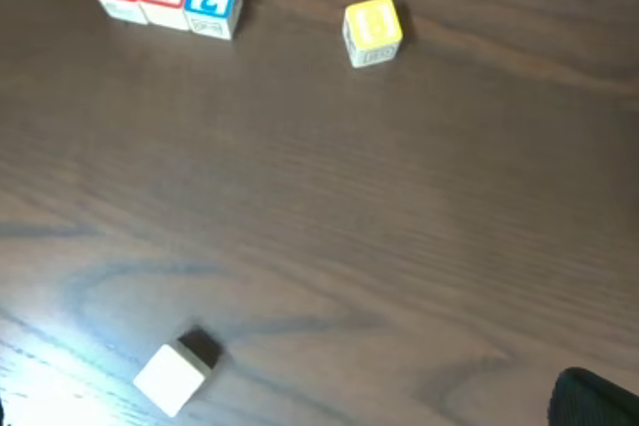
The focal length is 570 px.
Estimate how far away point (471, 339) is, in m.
0.348
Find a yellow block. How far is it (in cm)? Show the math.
Position in the image: (370, 16)
Endpoints: (351, 30), (396, 17)
Size in the image = sqrt((396 - 351)^2 + (30 - 17)^2) = 47 px
Actual size: about 2.9 cm
Depth = focal length * actual size / size in the image = 570 * 2.9 / 47 = 35.2 cm
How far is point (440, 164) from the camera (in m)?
0.367
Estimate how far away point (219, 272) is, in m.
0.364
